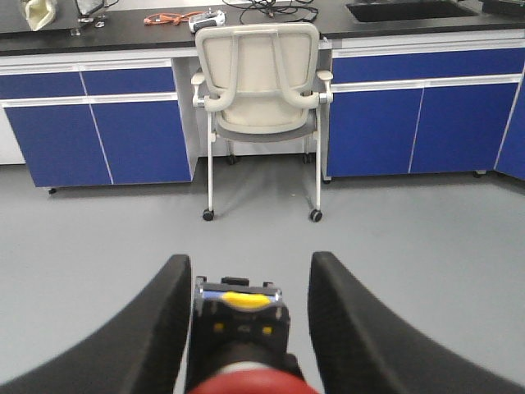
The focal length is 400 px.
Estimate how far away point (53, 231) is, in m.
1.859
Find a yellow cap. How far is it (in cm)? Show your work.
Location: (248, 301)
Edge pixels: (222, 298), (269, 302)
Size in the image = sqrt((269 - 222)^2 + (302 - 298)^2) = 47 px
Real size ≈ 1.3 cm
Depth = focal length * real size / size in the image = 400 * 1.3 / 47 = 11.1 cm
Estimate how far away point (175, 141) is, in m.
1.888
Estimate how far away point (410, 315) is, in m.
1.361
